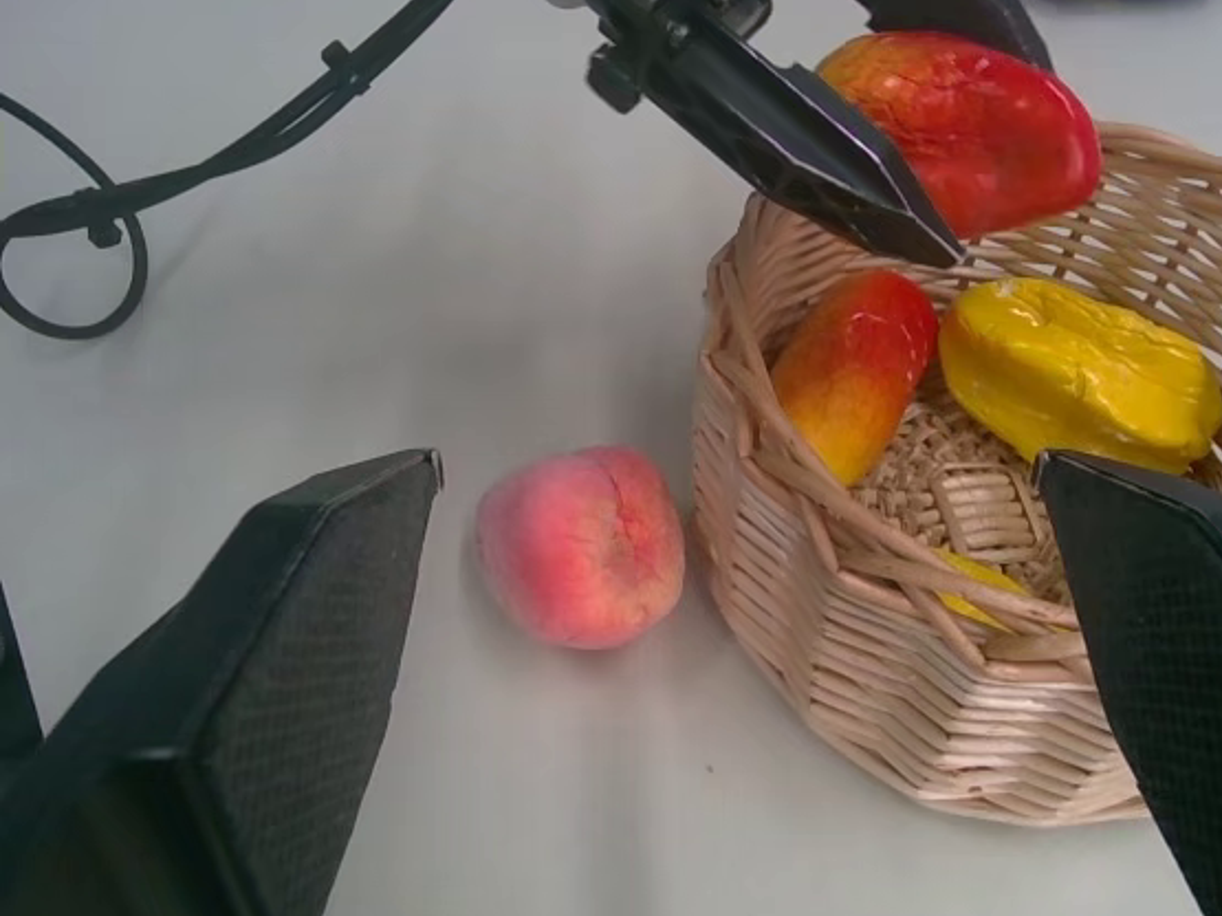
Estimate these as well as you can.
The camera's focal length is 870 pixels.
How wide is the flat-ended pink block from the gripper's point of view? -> 0.058m
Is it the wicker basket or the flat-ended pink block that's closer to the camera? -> the wicker basket
